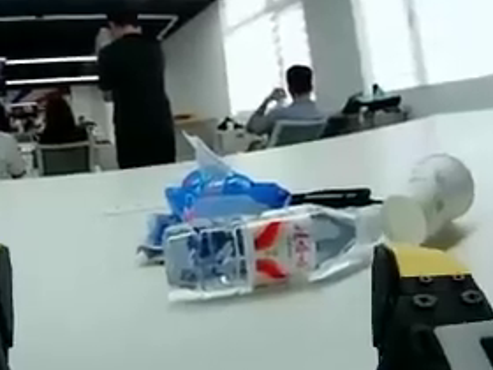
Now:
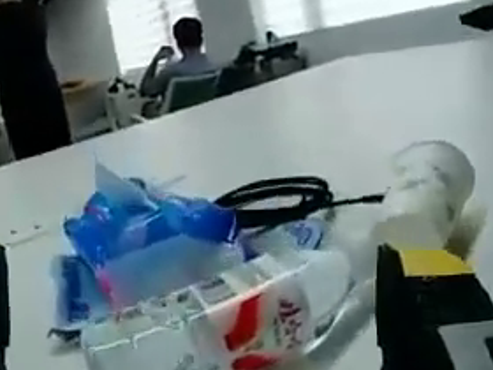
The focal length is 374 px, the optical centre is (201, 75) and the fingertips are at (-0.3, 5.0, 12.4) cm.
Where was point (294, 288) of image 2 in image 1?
[307, 220]
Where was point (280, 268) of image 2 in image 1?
[303, 210]
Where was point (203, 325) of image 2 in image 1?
[243, 233]
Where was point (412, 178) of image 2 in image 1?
[416, 176]
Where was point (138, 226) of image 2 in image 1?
[218, 184]
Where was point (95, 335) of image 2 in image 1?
[176, 230]
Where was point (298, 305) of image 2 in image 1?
[307, 232]
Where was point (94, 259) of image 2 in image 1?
[183, 206]
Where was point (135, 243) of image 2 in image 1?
[215, 192]
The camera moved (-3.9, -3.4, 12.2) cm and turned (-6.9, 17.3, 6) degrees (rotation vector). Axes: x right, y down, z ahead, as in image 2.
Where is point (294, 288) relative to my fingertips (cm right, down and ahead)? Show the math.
Same point in image 1: (307, 220)
Lens distortion: too large to triangulate
Estimated depth ≈ 16.3 cm
Right of the camera ≈ 4.7 cm
Down from the camera ≈ 10.8 cm
Offset = (right, down, depth) − fingertips = (4.7, 10.8, 16.3) − (-0.3, 5.0, 12.4) = (5.0, 5.8, 3.9) cm
Is that point where the fingertips would close? no
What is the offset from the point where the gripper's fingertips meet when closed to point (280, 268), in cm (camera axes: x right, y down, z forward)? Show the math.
Same point in image 1: (303, 210)
Lens distortion: too large to triangulate
Estimated depth ≈ 17.5 cm
Right of the camera ≈ 4.2 cm
Down from the camera ≈ 10.2 cm
Offset = (right, down, depth) − fingertips = (4.2, 10.2, 17.5) − (-0.3, 5.0, 12.4) = (4.5, 5.2, 5.1) cm
Is that point where the fingertips would close? no
